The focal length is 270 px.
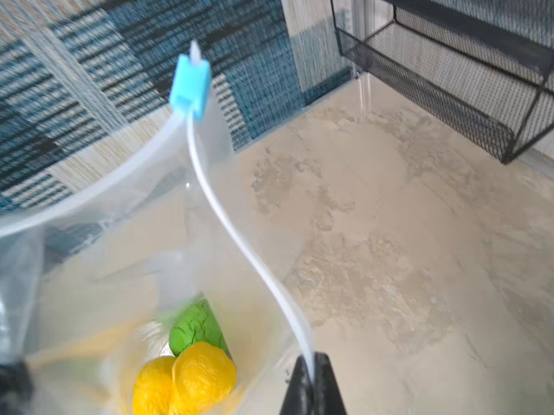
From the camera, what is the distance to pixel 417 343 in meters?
0.277

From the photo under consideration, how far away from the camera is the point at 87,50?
427mm

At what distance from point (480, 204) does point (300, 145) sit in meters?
0.299

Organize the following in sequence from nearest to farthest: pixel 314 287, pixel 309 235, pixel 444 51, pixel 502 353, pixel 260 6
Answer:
1. pixel 502 353
2. pixel 314 287
3. pixel 309 235
4. pixel 444 51
5. pixel 260 6

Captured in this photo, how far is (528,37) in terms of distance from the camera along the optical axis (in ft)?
1.043

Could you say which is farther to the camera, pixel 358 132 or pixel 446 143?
pixel 358 132

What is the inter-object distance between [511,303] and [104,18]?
607 mm

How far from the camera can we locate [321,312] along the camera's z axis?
1.077 feet

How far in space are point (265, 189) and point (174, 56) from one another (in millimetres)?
243

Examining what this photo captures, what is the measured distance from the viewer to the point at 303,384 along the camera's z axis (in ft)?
0.250

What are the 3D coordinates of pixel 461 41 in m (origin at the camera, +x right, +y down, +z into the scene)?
(0.276, -0.233, 0.388)

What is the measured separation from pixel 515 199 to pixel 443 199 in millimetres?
87

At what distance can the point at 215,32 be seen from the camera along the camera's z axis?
18.71 inches

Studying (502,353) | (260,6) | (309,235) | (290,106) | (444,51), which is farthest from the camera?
(290,106)

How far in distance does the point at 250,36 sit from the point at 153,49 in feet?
0.514

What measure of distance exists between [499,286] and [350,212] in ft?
0.651

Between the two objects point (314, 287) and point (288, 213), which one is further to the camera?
point (288, 213)

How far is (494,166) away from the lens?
36.1 centimetres

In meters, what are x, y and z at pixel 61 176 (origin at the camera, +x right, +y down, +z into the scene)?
(-0.351, -0.046, 0.508)

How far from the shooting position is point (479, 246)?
30.9 cm

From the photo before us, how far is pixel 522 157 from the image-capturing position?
1.170 ft

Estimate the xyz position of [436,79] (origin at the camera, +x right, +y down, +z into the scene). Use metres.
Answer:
(0.285, -0.213, 0.465)

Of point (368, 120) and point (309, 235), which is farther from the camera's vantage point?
point (368, 120)
